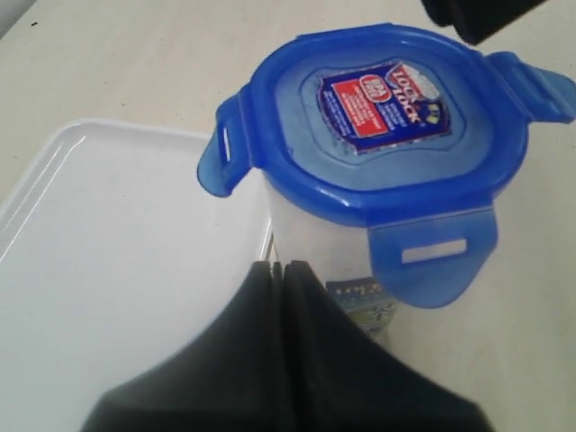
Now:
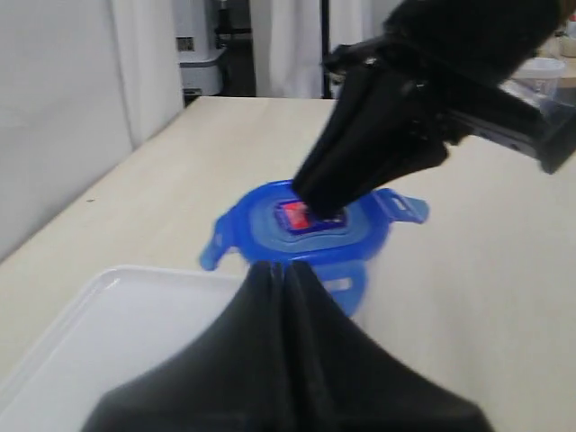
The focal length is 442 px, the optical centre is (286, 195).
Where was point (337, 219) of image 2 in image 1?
[432, 116]
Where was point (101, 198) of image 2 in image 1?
[47, 20]
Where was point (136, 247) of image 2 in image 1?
[102, 92]
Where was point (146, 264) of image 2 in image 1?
[117, 117]
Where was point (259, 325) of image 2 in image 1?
on the gripper
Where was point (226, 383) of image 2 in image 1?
on the gripper
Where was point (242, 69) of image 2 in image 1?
out of view
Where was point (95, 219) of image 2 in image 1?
[44, 50]
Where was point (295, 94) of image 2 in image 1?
out of view
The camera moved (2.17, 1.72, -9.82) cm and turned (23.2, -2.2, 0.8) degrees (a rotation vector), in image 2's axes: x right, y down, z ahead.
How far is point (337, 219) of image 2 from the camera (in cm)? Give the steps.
In image 1: (432, 116)
Lens distortion: small
With the camera's turn undone = (432, 116) rotated by (-23.2, 2.2, -0.8) degrees = (453, 296)
Disparity in x = 453 - 337 = 116 px
Pixels from centre = 453 - 286 = 167 px
Depth = (focal length * move right - pixels from centre * move ahead) / disparity = (442 * 2.17 - 167 * (-9.82)) / 116 = (959.14 - (-1639.94)) / 116 = 2599.08 / 116 = 22.4 cm
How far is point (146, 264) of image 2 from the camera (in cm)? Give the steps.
In image 1: (117, 117)
Lens distortion: small
With the camera's turn undone = (117, 117) rotated by (-23.2, 2.2, -0.8) degrees = (135, 301)
Disparity in y = 301 - 264 = 37 px
Pixels from centre = 301 - 195 = 106 px
Depth = (focal length * move down - pixels from centre * move ahead) / disparity = (442 * 1.72 - 106 * (-9.82)) / 37 = (760.24 - (-1040.92)) / 37 = 1801.16 / 37 = 48.7 cm
